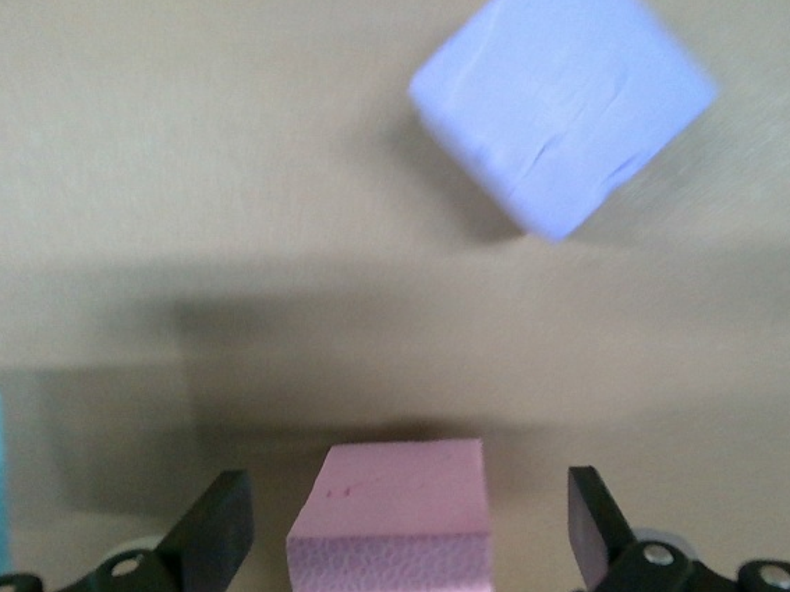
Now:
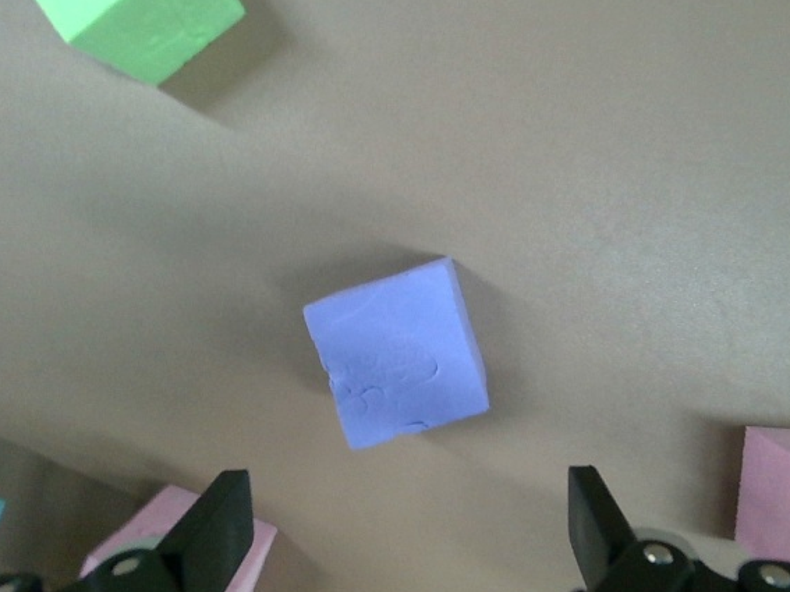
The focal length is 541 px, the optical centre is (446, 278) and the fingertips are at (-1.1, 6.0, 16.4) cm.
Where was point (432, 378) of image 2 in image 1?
[620, 93]
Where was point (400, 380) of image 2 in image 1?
[579, 118]
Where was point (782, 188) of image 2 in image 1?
out of view
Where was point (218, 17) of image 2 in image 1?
out of view
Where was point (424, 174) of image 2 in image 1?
out of view
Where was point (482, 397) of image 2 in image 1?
[697, 91]
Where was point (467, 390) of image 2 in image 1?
[677, 86]
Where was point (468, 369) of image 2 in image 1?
[663, 57]
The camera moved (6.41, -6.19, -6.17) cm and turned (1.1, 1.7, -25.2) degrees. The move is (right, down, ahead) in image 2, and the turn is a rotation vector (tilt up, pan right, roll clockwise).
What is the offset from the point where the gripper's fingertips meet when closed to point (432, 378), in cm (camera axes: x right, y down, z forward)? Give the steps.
Match in image 1: (620, 93)
Lens distortion: small
Without the rotation = (620, 93) rotated by (-1.1, -1.7, 25.2) degrees = (661, 193)
Parallax in x = 661 - 432 = 229 px
Pixels from centre = 661 - 446 = 215 px
Depth = (focal length × move right - pixels from centre × move ahead) / parallax = (541 × 6.41 - 215 × (-6.17)) / 229 = (3467.81 - (-1326.55)) / 229 = 4794.36 / 229 = 20.9 cm
Right of the camera = (x - centre x) × depth / focal length = (432 - 446) × 20.9 / 541 = -0.5 cm
Down from the camera = (y - centre y) × depth / focal length = (378 - 278) × 20.9 / 541 = 3.9 cm
From the fingertips = (right, down, depth) - fingertips = (-0.5, 3.9, 20.9) - (-1.1, 6.0, 16.4) = (0.6, -2.1, 4.5) cm
If I closed now, would that point be between the fingertips? no
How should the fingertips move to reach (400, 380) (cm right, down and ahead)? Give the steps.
Match in image 1: (579, 118)
Lens distortion: small
Without the rotation = (579, 118) rotated by (-1.1, -1.7, 25.2) degrees = (614, 198)
Parallax in x = 614 - 400 = 214 px
Pixels from centre = 614 - 446 = 168 px
Depth = (focal length × move right - pixels from centre × move ahead) / parallax = (541 × 6.41 - 168 × (-6.17)) / 214 = (3467.81 - (-1036.56)) / 214 = 4504.37 / 214 = 21.0 cm
Right of the camera = (x - centre x) × depth / focal length = (400 - 446) × 21.0 / 541 = -1.8 cm
Down from the camera = (y - centre y) × depth / focal length = (380 - 278) × 21.0 / 541 = 4.0 cm
From the fingertips = (right, down, depth) - fingertips = (-1.8, 4.0, 21.0) - (-1.1, 6.0, 16.4) = (-0.7, -2.0, 4.6) cm
If I closed now, would that point be between the fingertips? no
